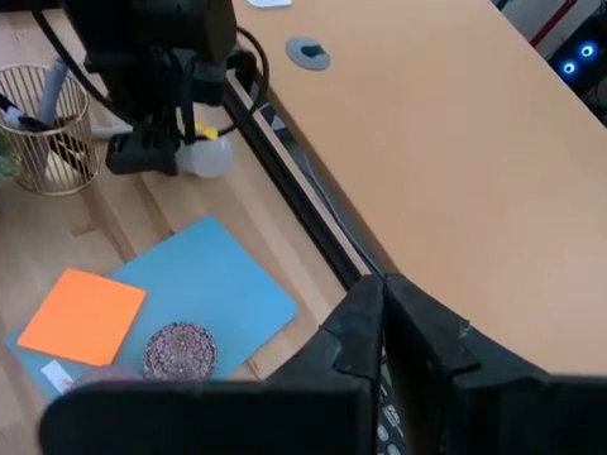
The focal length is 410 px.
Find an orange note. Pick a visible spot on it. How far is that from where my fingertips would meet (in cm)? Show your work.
Where the fingertips would meet: pixel (384, 298), depth ≈ 10.9 cm
Orange note: pixel (76, 329), depth ≈ 36.8 cm
Ahead = object depth - fingertip depth = 36.8 - 10.9 = 25.9 cm
Right of the fingertips ≈ -25.2 cm
Down from the fingertips ≈ 7.3 cm
Total distance = √(ahead² + right² + down²) = √(25.9² + (-25.2)² + 7.3²) = 36.9 cm
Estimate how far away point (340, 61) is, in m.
0.701
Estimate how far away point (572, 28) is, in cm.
231.3
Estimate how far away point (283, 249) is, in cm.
49.9
